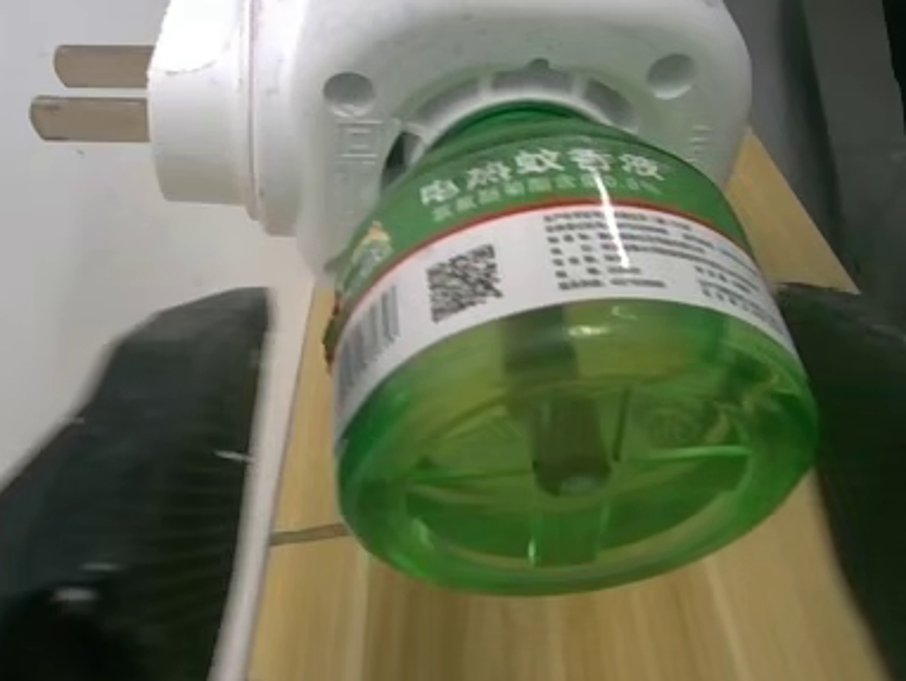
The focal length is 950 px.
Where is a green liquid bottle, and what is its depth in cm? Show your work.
Position in the image: (572, 402)
Opposite edges: (333, 361), (788, 339)
Apparent span = sqrt((788 - 333)**2 + (361 - 339)**2) = 456 px
Real span ~ 3.8 cm
Depth = focal length * real span / apparent span = 950 * 3.8 / 456 = 7.9 cm
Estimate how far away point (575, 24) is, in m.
0.097
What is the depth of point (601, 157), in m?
0.083
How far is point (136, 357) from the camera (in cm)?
7.6
